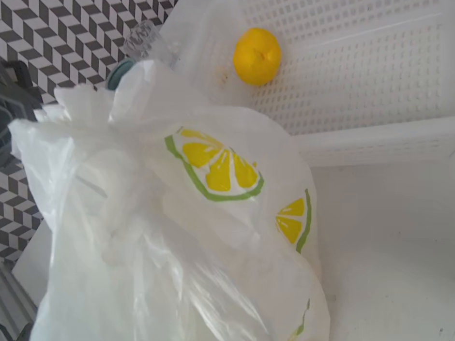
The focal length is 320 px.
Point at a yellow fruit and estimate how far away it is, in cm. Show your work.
Position in the image: (257, 54)
Edges: (234, 50), (279, 63)
Size in the image = √((279 − 234)² + (63 − 50)²) = 47 px
Real size ≈ 6.9 cm
Distance from the camera = focal length × real size ÷ size in the image = 320 × 6.9 ÷ 47 = 47.0 cm
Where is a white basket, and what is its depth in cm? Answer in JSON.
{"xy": [392, 14], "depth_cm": 41.7}
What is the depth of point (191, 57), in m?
0.46
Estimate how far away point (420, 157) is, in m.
0.34
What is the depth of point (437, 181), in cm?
33.0
